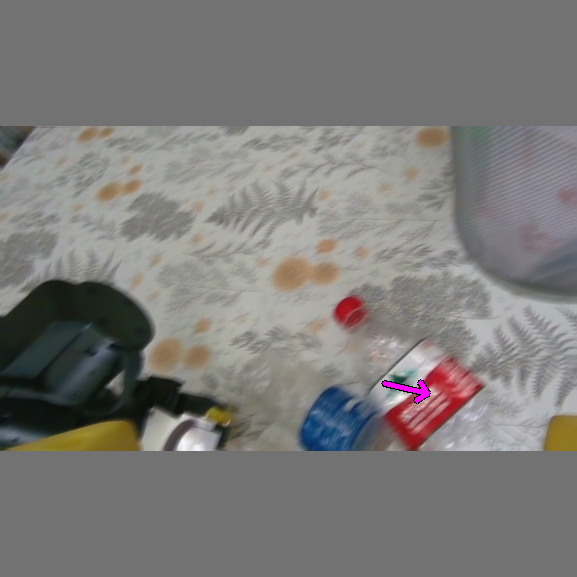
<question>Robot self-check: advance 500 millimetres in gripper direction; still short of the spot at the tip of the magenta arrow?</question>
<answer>nope</answer>
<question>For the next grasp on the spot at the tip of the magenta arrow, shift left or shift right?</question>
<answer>right</answer>
